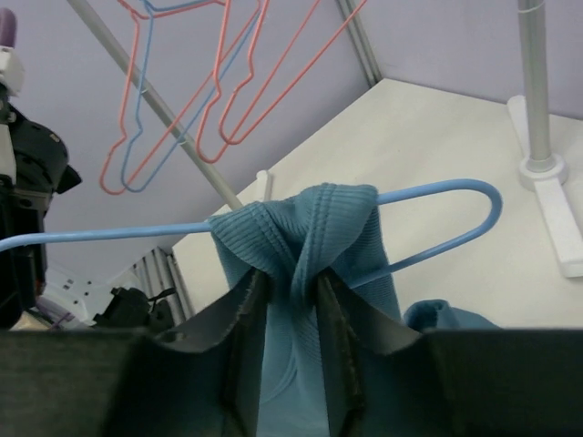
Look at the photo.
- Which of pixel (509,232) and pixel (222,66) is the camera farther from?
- Pixel (222,66).
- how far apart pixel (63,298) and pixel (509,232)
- Around 25.8 inches.
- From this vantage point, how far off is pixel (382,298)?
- Around 6.1 inches.
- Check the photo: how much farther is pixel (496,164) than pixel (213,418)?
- Around 20.5 inches.
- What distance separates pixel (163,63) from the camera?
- Around 28.6 inches.
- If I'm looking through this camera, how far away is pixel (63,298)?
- Around 20.9 inches.
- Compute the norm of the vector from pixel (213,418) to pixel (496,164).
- Around 25.1 inches.
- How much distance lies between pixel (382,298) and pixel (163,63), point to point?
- Around 29.2 inches.
